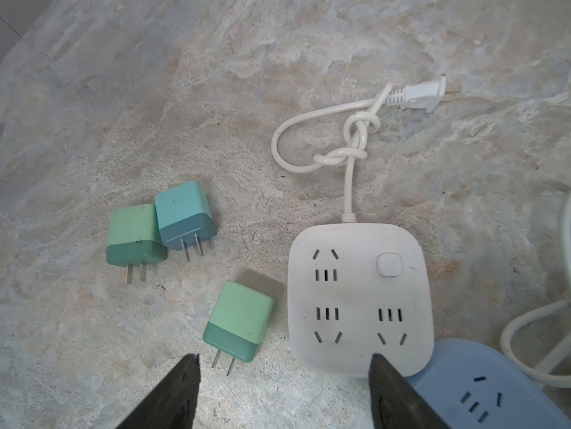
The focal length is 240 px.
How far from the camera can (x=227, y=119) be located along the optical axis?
0.841ft

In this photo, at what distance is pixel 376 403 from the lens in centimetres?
8.1

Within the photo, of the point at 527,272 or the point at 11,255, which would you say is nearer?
the point at 527,272

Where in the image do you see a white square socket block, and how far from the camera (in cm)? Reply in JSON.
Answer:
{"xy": [359, 296], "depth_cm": 16.8}

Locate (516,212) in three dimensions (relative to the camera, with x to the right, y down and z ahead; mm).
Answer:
(191, -1, 206)

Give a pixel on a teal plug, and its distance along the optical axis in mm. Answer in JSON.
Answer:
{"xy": [184, 216], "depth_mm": 199}

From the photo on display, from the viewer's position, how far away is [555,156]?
0.218 m

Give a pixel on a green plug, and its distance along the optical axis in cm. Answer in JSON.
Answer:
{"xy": [241, 320], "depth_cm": 17.1}

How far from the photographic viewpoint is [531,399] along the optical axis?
0.469 ft

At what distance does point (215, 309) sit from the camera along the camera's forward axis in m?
0.175

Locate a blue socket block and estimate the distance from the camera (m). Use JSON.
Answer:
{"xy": [485, 389], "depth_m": 0.146}

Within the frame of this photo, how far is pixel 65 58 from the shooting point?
0.993 ft

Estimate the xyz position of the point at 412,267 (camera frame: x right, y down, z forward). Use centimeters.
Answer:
(8.9, 3.6, 17.1)

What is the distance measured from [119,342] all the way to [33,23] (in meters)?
0.413

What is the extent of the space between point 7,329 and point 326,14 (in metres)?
0.441

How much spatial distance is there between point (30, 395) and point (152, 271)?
140mm

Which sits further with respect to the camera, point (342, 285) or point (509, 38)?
point (509, 38)

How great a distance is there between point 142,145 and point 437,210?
0.294 m

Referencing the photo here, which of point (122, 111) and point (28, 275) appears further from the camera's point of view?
point (122, 111)

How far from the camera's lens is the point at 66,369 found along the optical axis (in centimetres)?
19.5

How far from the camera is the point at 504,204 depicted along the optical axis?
20.9 cm
